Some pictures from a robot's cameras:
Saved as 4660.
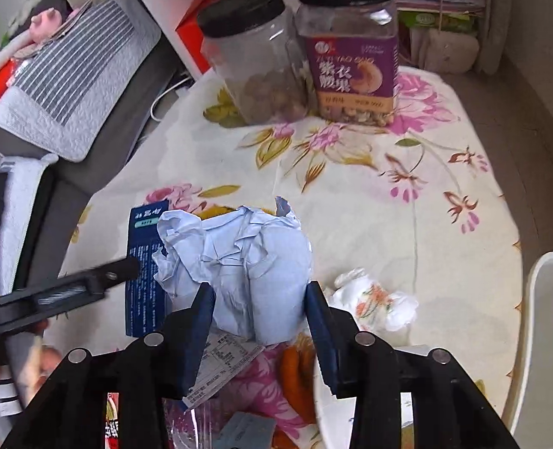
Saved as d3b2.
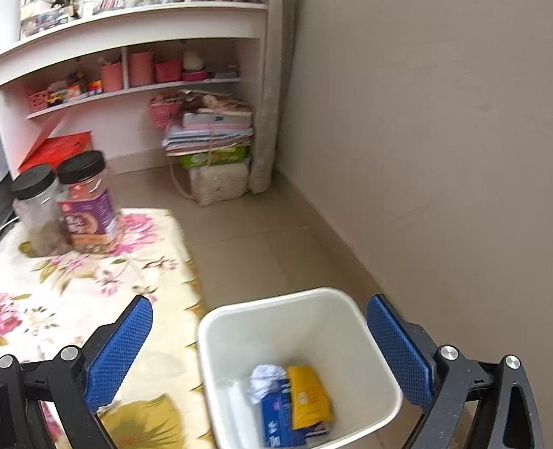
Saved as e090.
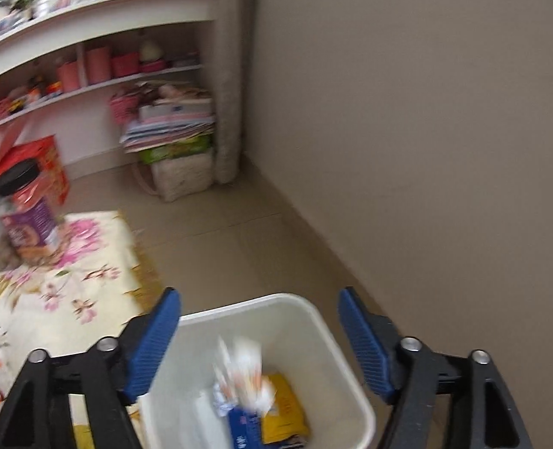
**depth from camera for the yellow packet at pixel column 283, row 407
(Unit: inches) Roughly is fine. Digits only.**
15

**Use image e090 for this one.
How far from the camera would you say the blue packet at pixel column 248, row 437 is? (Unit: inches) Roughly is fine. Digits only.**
13

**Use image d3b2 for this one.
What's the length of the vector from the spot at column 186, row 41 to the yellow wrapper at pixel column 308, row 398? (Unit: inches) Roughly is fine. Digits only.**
52

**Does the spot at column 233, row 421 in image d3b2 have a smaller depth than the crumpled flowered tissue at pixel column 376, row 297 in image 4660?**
No

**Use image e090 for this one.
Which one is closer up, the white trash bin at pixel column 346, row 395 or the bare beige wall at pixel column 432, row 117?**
white trash bin

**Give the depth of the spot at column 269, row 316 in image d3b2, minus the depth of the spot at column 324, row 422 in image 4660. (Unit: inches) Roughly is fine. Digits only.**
10

